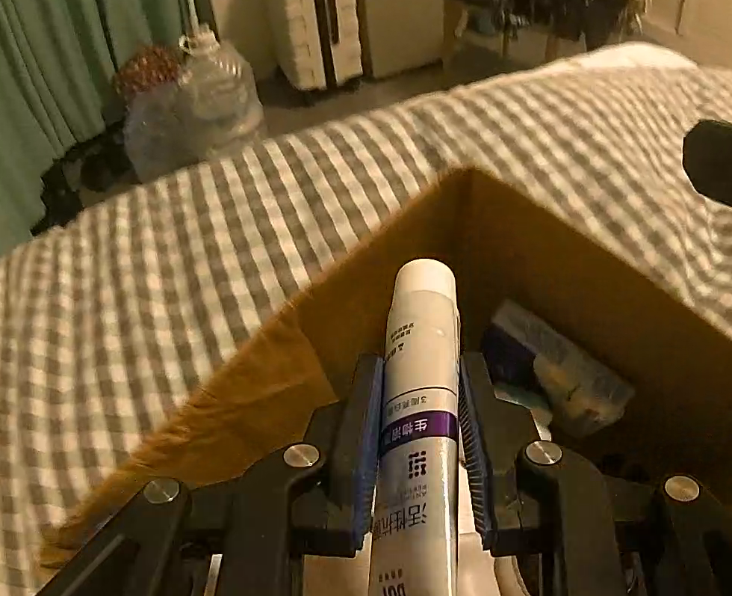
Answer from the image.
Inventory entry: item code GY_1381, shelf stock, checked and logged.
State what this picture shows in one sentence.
A black gripper holds a white tube with a purple band over an open cardboard box on a checkered cloth.
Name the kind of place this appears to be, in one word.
Bedroom
How far would I have to move to get from point [186, 91] to the tube near [416, 412] in a straight line?
The distance from point [186, 91] to the tube near [416, 412] is 141.1 centimeters.
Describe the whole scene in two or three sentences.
A gripper with black jaws is holding a white tube with a white cap and Chinese text above an open brown box containing a few other items. The box sits on a brown and white checkered cloth. Behind it are a green curtain, a large clear plastic jug and some pale furniture.
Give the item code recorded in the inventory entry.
The item code is GY_1381.
What's the spatial distance between point [299, 217] and the cardboard box near [644, 307]?
A straight line from point [299, 217] to the cardboard box near [644, 307] would be 20.8 centimeters long.
